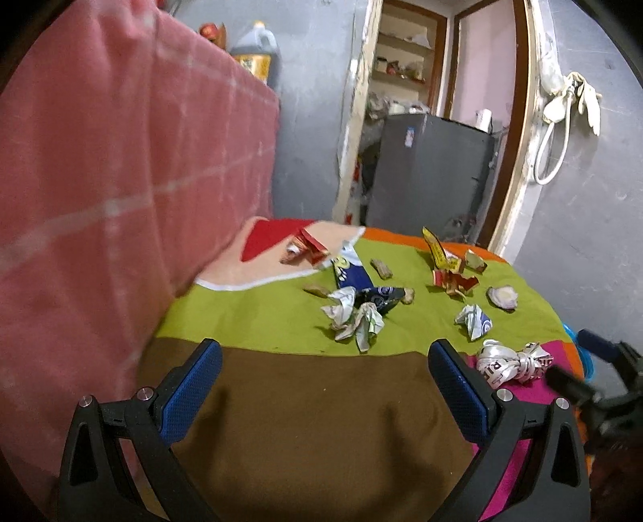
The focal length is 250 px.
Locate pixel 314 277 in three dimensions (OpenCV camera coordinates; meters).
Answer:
(-0.009, 0.007, 0.253)

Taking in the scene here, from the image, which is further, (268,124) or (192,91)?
(268,124)

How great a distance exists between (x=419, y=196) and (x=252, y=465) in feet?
4.04

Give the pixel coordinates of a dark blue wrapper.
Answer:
[362, 285]

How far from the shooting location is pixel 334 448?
115 mm

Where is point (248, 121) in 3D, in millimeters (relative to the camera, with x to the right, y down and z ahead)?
(-111, -222, 305)

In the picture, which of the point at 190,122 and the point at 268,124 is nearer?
the point at 190,122

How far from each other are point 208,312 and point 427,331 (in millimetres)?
191

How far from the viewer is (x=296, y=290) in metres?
0.22

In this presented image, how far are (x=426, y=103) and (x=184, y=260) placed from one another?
7.053 feet

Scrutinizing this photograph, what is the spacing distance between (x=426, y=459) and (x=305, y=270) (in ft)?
0.67

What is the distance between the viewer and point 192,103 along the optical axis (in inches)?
5.66

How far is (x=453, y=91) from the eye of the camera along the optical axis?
51.57 inches

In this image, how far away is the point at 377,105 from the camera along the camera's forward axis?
1499 mm

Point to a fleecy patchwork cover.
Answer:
(314, 418)

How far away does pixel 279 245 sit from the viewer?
29.4 centimetres

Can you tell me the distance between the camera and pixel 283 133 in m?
0.62

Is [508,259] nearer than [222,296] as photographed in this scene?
No

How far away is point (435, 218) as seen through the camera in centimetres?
117.4
